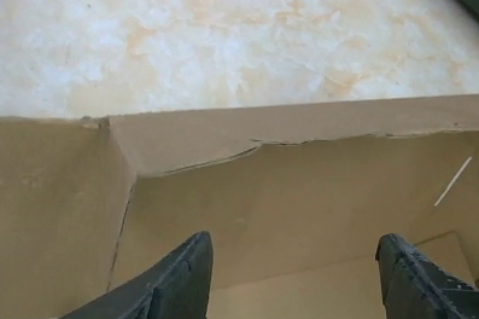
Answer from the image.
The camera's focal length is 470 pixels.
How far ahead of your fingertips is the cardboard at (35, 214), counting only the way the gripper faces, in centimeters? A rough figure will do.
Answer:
5 centimeters
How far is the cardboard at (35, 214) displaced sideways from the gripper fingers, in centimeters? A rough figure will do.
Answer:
13 centimeters to the left
